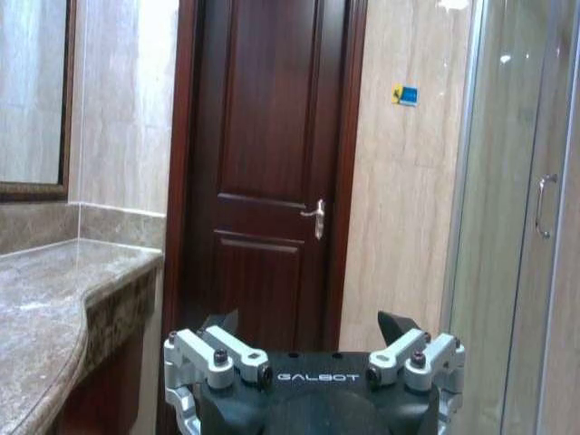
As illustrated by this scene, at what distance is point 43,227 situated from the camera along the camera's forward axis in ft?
3.484

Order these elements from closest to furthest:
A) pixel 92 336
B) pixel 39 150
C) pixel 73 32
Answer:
pixel 92 336, pixel 73 32, pixel 39 150

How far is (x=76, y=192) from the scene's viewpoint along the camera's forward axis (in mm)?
1254

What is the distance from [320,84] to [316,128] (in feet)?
0.521

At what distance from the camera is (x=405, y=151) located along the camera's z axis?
1396mm

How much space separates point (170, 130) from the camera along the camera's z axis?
1304 mm

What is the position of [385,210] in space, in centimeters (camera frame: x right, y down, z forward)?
(42.6, -3.2, 139.4)

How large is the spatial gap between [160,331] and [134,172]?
53.8cm

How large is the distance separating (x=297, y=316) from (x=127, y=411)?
79.8cm

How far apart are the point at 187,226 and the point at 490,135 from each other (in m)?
1.392

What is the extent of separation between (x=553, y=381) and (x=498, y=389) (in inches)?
7.24

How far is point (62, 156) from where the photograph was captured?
114.0 centimetres

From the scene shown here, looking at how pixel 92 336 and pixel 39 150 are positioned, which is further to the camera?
pixel 39 150

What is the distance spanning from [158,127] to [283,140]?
1.849 ft

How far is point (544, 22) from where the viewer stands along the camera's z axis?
1.052m

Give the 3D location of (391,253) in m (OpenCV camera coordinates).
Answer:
(0.459, 0.120, 1.401)

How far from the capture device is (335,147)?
143.1cm

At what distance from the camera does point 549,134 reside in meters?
0.995

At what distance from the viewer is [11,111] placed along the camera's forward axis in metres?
1.229

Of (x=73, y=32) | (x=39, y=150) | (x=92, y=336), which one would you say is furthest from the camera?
(x=39, y=150)

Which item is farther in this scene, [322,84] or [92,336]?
[322,84]

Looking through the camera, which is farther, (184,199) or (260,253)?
(260,253)

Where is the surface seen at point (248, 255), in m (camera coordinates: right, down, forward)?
(-0.225, 0.129, 1.437)
